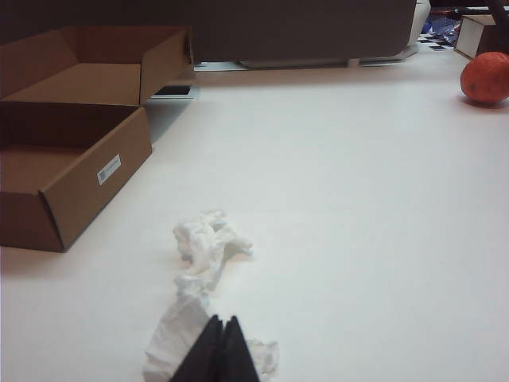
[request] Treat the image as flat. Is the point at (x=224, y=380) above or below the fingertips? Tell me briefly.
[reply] The point at (x=224, y=380) appears below the fingertips in the image.
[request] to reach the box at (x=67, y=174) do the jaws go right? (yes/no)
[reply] no
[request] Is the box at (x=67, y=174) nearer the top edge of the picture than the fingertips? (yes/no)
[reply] Yes.
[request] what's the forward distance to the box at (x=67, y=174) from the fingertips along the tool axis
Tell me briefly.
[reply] Estimated 8 inches.
